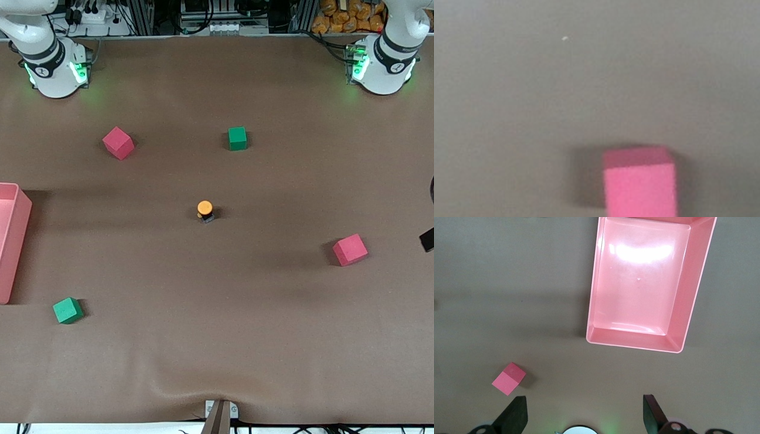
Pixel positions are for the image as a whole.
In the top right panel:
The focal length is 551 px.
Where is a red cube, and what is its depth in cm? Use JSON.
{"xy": [638, 195], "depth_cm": 47.3}
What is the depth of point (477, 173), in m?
0.535
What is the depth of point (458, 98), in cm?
52.5
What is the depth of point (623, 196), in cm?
47.4
